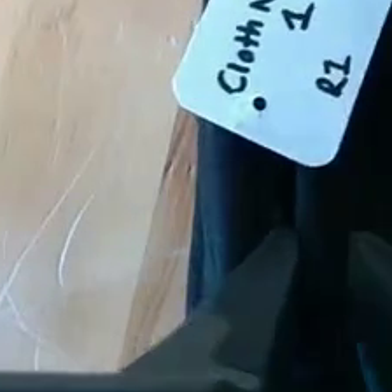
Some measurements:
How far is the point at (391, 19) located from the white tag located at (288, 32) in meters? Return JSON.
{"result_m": 0.029}
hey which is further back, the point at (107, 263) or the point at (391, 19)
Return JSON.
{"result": "point at (107, 263)"}
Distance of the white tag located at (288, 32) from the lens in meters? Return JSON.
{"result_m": 0.113}
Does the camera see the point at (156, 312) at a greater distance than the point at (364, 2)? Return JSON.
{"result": true}
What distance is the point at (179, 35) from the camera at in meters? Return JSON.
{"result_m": 0.141}
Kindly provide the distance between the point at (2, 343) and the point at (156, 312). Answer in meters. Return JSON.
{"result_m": 0.038}
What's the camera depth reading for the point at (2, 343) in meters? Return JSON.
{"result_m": 0.147}
